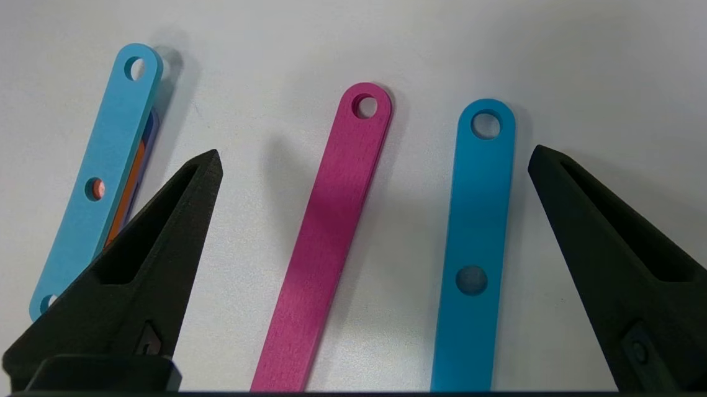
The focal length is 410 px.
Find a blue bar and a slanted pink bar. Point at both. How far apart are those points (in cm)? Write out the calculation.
Blue bar: at (475, 218), depth: about 13.0 cm
Slanted pink bar: at (329, 223), depth: about 14.2 cm
Offset in the image plane: about 4.7 cm
Depth offset = 14.2 - 13.0 = 1.2 cm
Distance = sqrt(offset in the image plane^2 + depth offset^2) = sqrt(4.7^2 + 1.2^2) = 4.9 cm
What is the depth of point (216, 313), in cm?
15.6
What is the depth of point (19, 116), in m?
0.18
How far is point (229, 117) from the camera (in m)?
0.16
